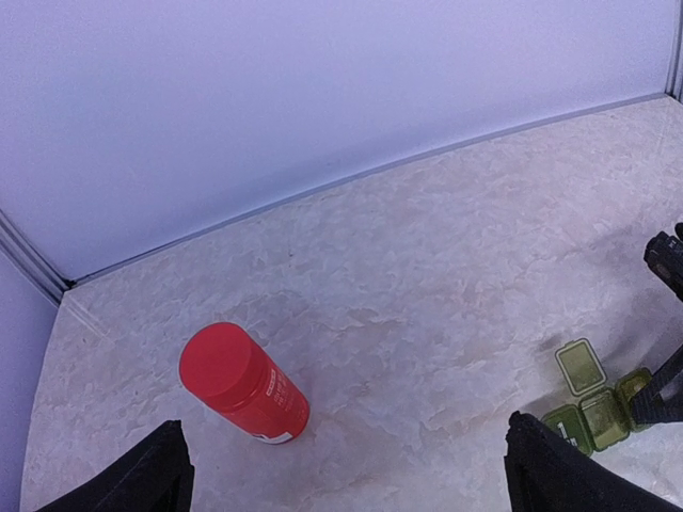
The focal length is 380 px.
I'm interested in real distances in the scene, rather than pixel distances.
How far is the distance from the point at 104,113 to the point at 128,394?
327mm

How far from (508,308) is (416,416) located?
4.80 inches

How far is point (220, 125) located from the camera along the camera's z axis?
1.396 feet

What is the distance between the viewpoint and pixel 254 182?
493 millimetres

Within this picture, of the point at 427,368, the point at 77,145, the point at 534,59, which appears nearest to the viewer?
the point at 427,368

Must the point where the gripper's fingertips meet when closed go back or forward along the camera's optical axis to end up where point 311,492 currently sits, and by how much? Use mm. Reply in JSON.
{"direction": "forward", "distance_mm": 145}

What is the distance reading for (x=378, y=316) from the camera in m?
0.332

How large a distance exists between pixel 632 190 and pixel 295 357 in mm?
420

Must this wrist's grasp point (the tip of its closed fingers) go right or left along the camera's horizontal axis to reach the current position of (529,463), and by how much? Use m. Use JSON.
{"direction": "right", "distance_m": 0.046}

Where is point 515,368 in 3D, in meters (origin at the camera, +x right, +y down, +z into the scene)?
(0.135, 0.088, 0.265)

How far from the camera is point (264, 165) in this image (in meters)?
0.479

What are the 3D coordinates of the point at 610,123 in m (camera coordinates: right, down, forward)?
(0.403, -0.200, 0.442)

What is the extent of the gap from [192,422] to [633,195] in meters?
0.524

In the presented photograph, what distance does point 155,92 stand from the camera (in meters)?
0.374

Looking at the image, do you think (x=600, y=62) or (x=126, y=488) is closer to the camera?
(x=126, y=488)

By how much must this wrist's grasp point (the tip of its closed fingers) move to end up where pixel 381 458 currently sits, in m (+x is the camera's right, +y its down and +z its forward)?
(0.027, 0.096, 0.152)

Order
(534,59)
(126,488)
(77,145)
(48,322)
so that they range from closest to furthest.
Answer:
1. (126,488)
2. (77,145)
3. (534,59)
4. (48,322)

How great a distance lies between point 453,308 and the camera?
1.040 ft

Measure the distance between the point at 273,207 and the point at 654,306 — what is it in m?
0.463

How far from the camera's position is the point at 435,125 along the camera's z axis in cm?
48.7

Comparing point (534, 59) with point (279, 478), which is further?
point (534, 59)

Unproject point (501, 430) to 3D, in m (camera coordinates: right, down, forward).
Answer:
(0.114, 0.126, 0.237)

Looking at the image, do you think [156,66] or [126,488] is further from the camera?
[156,66]

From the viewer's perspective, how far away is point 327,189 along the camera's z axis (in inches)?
19.72

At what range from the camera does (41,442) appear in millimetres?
308

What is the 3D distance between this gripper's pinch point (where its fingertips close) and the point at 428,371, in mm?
205

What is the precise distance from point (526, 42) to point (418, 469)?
521 mm
